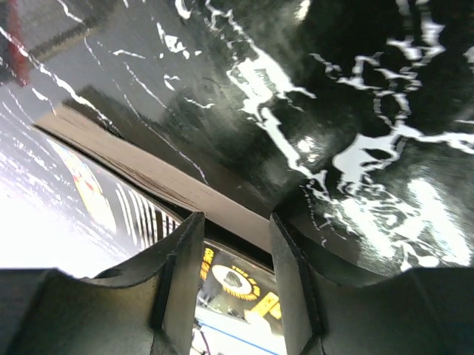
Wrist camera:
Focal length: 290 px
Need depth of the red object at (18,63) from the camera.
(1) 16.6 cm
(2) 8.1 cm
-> 1
